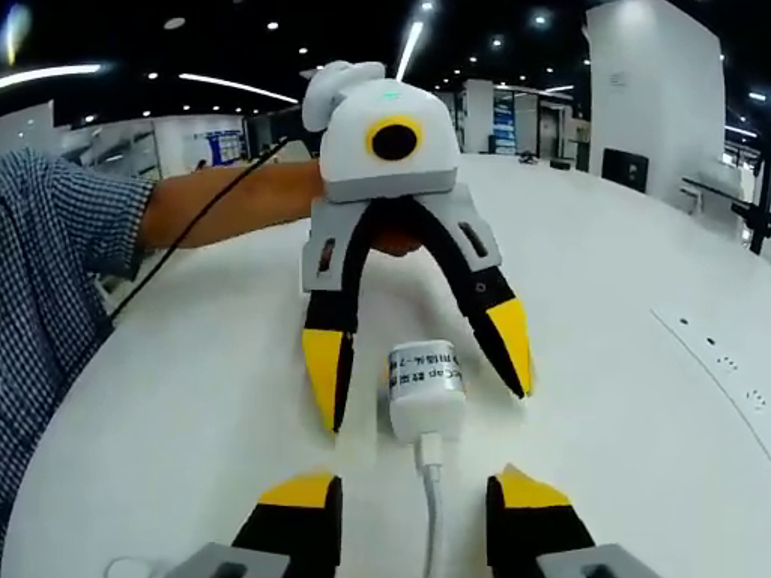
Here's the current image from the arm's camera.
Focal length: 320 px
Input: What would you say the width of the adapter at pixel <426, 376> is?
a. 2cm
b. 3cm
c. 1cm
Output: b. 3cm
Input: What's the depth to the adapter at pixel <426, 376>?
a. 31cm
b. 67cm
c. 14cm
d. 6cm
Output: c. 14cm
